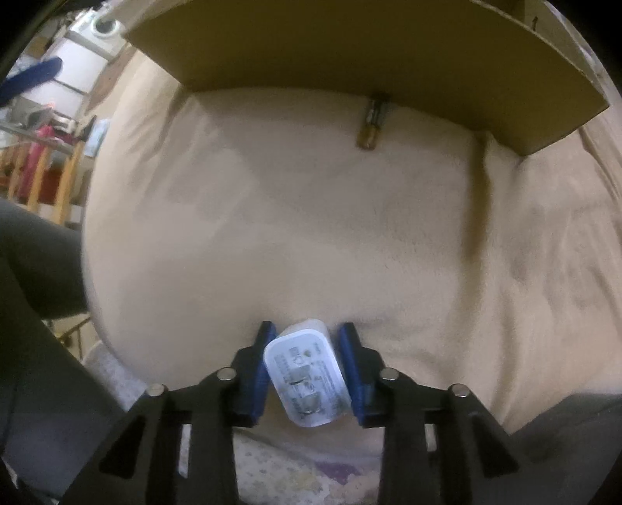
Question: Compare the depth of pixel [250, 409] and the white charger plug at pixel [305, 379]. Which is farther?
Answer: The white charger plug at pixel [305, 379].

Question: How much deeper does pixel [177, 103] sit in the image than pixel [308, 432]? No need to be exact.
Answer: 24 millimeters.

Question: I'd like the distance from the camera to pixel [447, 319]. No need to be exact.
Answer: 109 millimeters.

Question: Measure the straight-line distance from pixel [314, 201] to the white charger plug at pixel [305, 379]. No need to be exact.
Answer: 88 millimeters.

